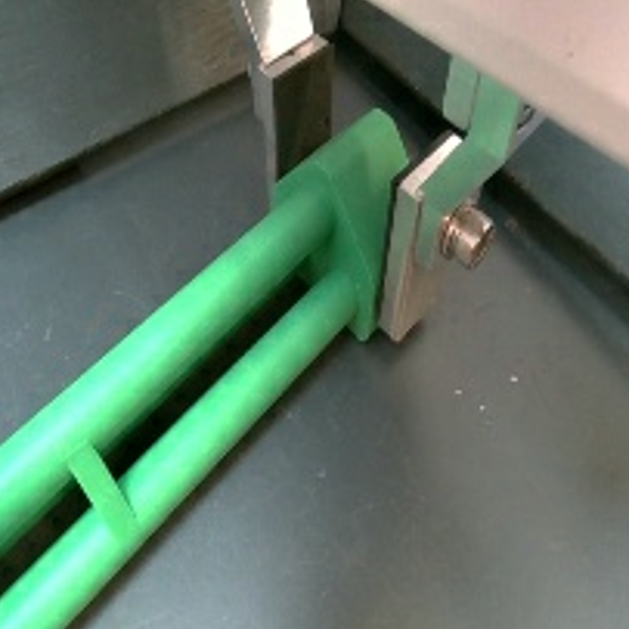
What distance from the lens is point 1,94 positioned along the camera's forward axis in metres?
0.15

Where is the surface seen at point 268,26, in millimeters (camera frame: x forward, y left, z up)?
(135, 13, 59)

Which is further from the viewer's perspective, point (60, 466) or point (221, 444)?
point (221, 444)

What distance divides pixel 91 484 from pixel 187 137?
4.46 inches

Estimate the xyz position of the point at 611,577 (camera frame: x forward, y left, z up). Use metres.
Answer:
(0.113, -0.071, -0.047)

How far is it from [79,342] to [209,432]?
4.9 cm

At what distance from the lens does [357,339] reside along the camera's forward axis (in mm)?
144

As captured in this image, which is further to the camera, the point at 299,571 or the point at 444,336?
the point at 444,336

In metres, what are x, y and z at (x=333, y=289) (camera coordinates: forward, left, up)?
(0.139, -0.005, 0.005)

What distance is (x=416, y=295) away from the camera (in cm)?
13.7

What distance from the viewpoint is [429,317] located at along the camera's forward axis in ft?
0.49

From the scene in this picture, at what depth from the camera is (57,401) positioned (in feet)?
0.35

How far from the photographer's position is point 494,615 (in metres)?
0.11

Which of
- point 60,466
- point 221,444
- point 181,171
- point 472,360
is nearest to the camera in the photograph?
point 60,466

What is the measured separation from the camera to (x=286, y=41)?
139mm

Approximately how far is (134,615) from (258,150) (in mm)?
126

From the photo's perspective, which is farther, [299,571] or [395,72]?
[395,72]

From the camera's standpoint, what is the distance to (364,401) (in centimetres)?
13.4

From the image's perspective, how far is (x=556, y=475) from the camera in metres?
0.12

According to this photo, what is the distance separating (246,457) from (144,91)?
11.0cm

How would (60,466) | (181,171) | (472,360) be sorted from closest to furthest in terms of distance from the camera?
(60,466) < (472,360) < (181,171)

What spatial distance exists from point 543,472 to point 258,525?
7.5cm

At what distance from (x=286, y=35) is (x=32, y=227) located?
9.5 cm
